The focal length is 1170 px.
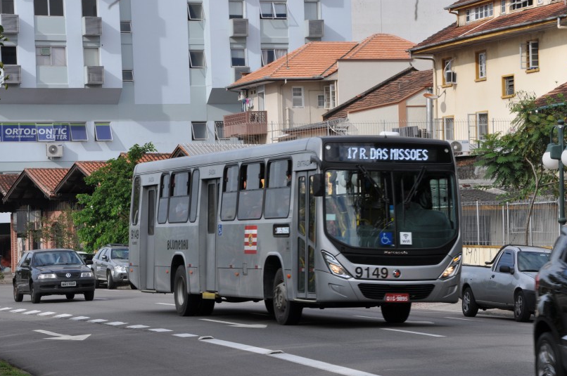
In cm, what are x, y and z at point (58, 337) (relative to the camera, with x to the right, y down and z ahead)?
(-381, 253, 1980)

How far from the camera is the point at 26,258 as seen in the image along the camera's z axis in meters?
36.1

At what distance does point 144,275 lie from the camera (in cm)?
2619

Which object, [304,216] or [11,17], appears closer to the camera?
[304,216]

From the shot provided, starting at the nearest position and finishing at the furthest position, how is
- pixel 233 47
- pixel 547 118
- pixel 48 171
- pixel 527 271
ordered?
pixel 527 271 → pixel 547 118 → pixel 48 171 → pixel 233 47

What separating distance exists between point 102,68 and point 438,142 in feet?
193

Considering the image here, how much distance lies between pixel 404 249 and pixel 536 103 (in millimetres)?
20409

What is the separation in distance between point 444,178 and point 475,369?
23.0 ft

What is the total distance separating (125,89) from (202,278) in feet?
188

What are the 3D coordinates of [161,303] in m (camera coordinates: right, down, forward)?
(-3.22, 3.06, 30.89)

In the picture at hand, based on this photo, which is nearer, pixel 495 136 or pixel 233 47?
pixel 495 136

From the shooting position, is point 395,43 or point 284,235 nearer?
point 284,235

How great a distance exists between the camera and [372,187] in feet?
62.3

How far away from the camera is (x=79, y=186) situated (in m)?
65.5

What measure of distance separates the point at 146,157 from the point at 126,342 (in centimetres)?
4370

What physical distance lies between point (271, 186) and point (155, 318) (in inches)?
200

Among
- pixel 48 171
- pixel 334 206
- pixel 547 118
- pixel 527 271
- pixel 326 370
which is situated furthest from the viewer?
pixel 48 171

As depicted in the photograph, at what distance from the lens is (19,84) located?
74151 mm

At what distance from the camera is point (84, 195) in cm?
5681

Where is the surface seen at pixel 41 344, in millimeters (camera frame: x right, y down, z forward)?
(-3850, 2481, 18626)

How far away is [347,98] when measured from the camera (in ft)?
231

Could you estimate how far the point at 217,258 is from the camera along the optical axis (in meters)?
22.5

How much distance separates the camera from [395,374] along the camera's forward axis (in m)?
12.6
